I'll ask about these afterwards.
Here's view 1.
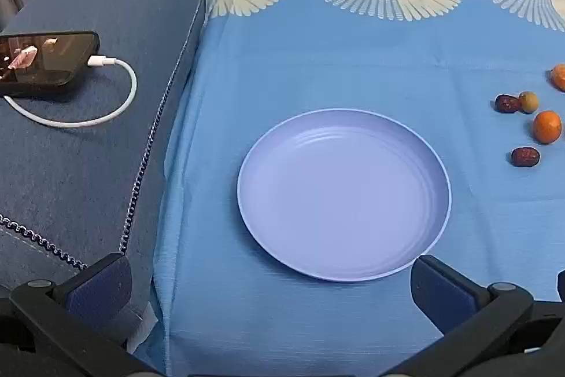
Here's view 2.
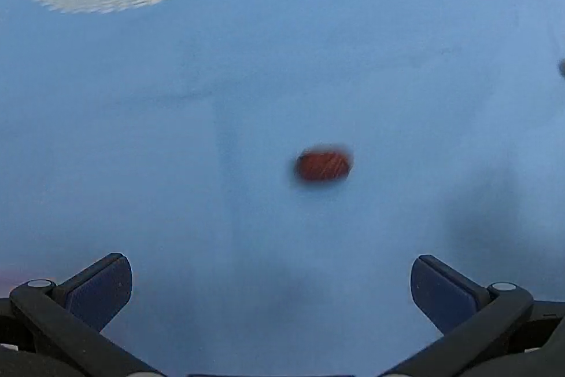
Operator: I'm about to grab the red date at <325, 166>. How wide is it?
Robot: 21 mm
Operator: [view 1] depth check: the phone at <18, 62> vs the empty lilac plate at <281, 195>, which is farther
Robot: the empty lilac plate
